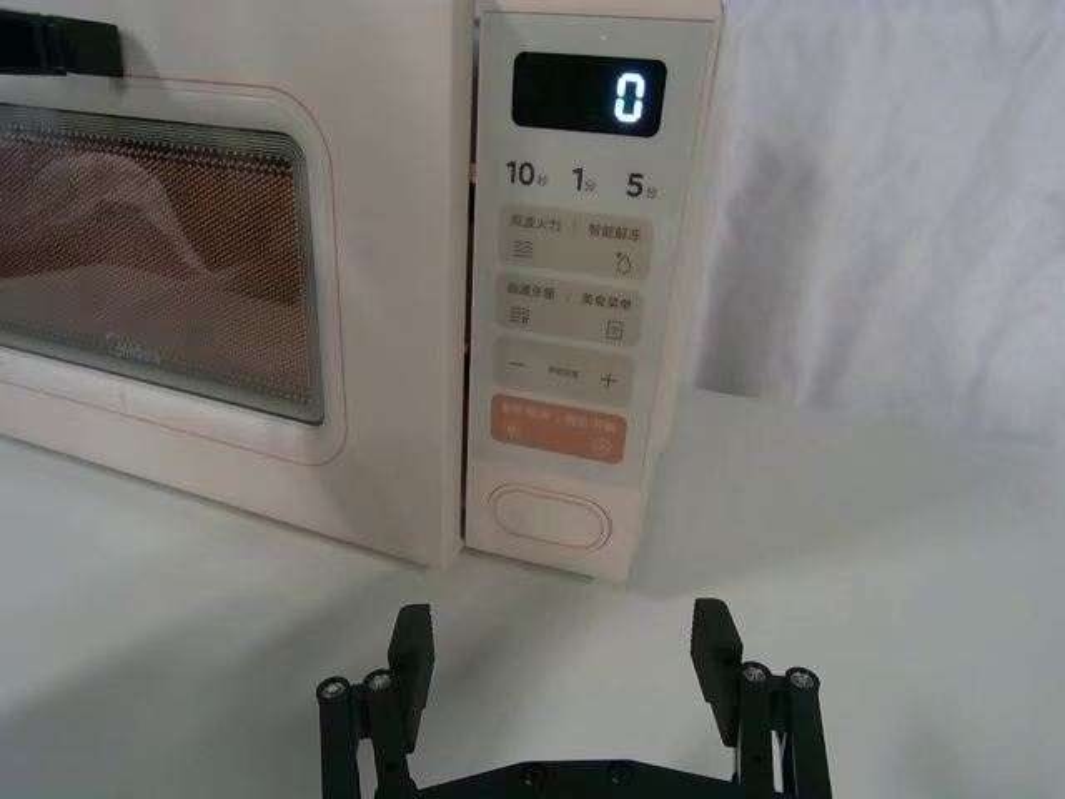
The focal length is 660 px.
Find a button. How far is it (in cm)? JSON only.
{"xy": [538, 515], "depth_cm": 30.2}
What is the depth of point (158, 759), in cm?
22.9
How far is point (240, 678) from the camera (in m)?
0.26
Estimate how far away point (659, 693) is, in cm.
27.0
